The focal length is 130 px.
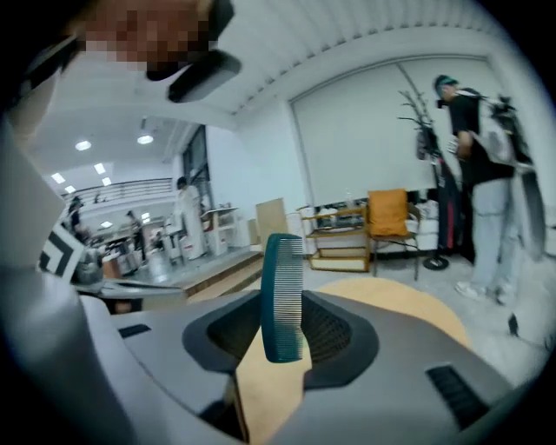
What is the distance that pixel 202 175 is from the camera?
3.927 metres

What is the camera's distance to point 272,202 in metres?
2.072

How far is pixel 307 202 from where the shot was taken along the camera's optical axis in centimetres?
178.7

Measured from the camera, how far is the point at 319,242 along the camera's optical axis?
1.770m

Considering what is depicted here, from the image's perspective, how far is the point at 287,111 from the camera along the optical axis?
164.8 centimetres

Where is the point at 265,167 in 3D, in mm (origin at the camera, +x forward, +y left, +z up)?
(2038, 254, 956)

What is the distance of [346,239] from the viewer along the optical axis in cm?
155.8

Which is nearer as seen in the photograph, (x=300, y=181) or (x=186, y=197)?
(x=300, y=181)

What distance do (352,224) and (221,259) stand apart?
6.533 ft

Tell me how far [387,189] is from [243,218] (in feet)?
7.873

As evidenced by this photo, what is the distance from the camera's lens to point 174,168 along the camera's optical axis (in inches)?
206.87

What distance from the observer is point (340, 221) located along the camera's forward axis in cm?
176.7

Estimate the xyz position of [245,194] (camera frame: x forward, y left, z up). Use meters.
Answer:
(2.414, 0.676, 0.596)

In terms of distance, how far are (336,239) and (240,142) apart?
2.450 m

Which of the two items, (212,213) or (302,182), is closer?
(302,182)

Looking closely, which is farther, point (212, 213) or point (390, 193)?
point (212, 213)

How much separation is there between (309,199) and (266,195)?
0.735 m
